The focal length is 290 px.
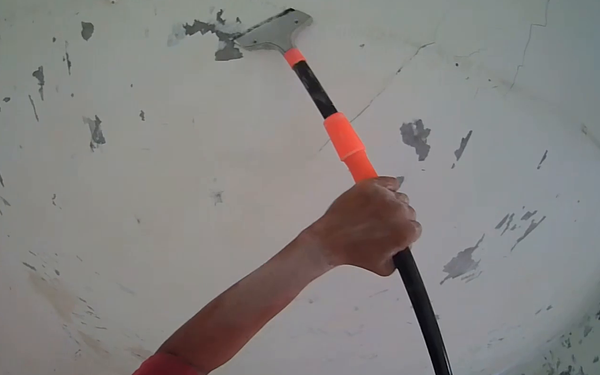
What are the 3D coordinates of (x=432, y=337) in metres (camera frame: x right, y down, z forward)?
(0.161, 0.171, 0.283)

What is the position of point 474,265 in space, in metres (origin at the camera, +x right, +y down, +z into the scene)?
(0.435, 0.186, 0.606)

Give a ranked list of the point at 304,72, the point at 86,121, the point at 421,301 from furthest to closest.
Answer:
the point at 86,121, the point at 304,72, the point at 421,301

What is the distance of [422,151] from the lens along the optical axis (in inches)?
17.76

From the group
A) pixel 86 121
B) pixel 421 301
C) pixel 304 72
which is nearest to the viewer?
pixel 421 301

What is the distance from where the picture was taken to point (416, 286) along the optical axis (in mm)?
294

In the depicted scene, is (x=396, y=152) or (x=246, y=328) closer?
(x=246, y=328)

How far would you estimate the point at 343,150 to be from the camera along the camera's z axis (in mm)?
320

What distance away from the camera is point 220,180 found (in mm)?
491

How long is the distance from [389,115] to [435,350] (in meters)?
0.329

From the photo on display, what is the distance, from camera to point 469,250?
1.898ft

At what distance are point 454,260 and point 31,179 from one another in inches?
41.17

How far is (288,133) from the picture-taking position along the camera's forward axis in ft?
1.443

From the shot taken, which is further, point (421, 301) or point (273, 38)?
point (273, 38)

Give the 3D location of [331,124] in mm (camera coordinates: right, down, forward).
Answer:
(35, -69, 319)

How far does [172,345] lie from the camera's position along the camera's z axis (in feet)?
1.015

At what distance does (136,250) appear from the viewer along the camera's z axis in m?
0.602

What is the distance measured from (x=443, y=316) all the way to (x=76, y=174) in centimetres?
101.7

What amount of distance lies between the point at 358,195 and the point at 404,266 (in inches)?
3.88

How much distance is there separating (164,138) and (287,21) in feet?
0.907

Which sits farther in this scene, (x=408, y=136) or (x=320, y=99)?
(x=408, y=136)

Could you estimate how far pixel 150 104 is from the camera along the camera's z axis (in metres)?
0.415

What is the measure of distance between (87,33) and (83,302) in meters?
0.973
